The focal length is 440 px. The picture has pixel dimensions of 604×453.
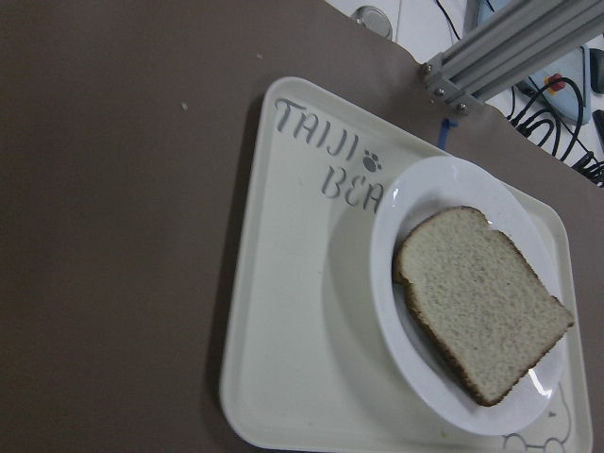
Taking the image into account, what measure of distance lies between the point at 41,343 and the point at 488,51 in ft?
1.341

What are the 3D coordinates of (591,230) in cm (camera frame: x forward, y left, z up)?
(53.5, -35.4, -0.3)

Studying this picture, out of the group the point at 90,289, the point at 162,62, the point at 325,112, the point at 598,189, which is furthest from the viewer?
the point at 598,189

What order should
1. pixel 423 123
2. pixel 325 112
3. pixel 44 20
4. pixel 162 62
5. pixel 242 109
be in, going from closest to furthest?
pixel 44 20
pixel 162 62
pixel 242 109
pixel 325 112
pixel 423 123

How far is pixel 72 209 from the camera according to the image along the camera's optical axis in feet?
0.820

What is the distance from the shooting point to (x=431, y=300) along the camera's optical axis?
1.123 feet

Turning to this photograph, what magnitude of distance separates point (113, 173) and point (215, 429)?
166mm

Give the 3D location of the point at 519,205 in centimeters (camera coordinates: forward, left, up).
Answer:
(43.5, -21.6, 2.3)

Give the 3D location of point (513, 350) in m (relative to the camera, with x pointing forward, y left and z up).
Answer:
(0.358, -0.174, -0.100)

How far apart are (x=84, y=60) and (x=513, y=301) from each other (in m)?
0.371

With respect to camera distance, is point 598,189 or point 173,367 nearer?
point 173,367

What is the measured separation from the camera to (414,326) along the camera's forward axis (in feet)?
1.153

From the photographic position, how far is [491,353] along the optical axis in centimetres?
35.0

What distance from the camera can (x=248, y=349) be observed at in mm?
280

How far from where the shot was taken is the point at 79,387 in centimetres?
23.2

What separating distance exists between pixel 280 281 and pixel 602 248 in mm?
452

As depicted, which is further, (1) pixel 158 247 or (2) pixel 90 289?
(1) pixel 158 247

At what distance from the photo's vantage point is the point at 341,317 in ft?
1.057

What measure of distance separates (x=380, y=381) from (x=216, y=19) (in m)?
0.298

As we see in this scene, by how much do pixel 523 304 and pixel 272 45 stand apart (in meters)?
0.301

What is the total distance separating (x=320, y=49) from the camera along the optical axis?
0.377 m

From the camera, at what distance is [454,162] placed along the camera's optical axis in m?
0.392

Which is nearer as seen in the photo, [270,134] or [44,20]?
[44,20]
